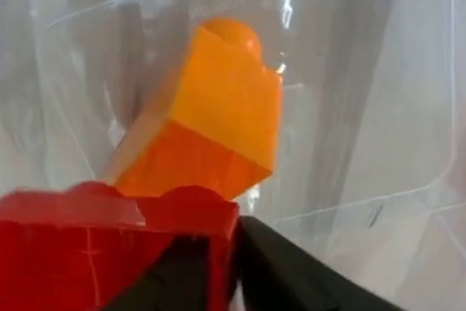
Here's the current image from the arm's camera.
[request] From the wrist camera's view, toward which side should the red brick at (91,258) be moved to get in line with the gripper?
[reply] right
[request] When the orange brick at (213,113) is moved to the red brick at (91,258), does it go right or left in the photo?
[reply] left
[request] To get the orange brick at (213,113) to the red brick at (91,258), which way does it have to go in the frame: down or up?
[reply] down
